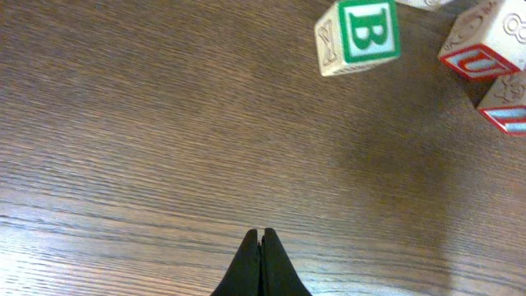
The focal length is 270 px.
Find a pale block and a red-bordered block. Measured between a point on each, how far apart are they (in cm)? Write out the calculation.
Pale block: at (357, 27), depth ≈ 12.6 cm
Red-bordered block: at (479, 64), depth ≈ 15.2 cm
Difference across the image ≈ 8.1 cm
Depth difference = 15.2 - 12.6 = 2.6 cm
Distance = √(difference across the image² + depth difference²) = √(8.1² + 2.6²) = 8.5 cm
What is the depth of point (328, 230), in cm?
16.3
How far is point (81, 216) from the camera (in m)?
0.143
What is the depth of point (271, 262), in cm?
6.9
